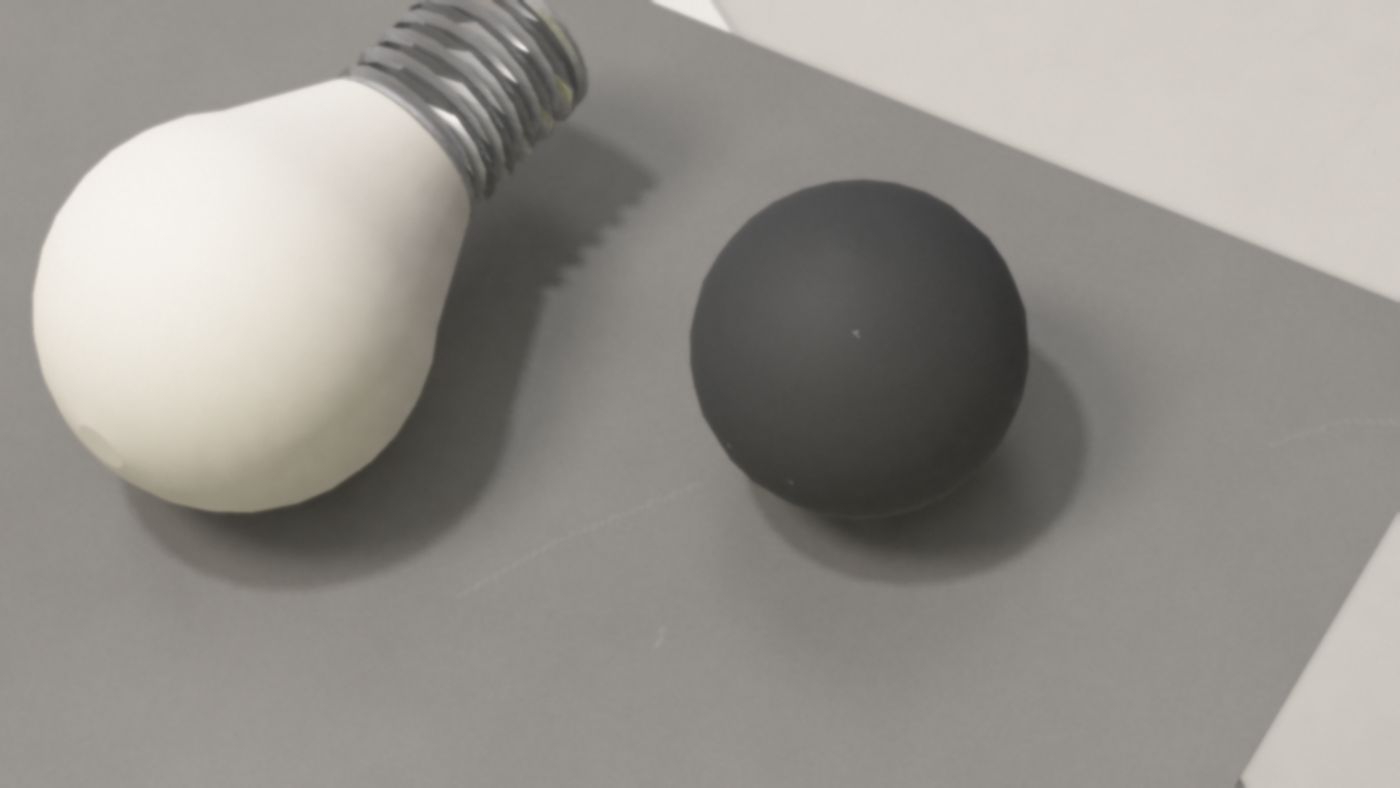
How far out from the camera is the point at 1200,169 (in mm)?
1542

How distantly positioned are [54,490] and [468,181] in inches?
2.76

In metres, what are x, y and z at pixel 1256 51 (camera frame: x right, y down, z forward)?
(0.250, -0.154, 1.578)

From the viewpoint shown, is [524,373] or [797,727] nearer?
[797,727]

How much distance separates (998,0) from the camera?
5.286ft

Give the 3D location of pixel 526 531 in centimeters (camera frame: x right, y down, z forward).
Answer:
(-2.3, 1.8, 45.9)

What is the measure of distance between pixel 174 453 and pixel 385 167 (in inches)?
1.78

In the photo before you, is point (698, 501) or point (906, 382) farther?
point (698, 501)

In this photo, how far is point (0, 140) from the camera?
50.8cm

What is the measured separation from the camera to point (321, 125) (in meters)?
0.445

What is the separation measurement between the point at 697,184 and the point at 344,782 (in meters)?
0.103

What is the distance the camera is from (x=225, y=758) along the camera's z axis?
443 mm

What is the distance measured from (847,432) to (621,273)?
0.067m

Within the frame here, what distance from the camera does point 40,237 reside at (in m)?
0.496

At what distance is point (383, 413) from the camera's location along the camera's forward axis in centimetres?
44.2

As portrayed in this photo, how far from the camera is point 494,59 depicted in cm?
46.2

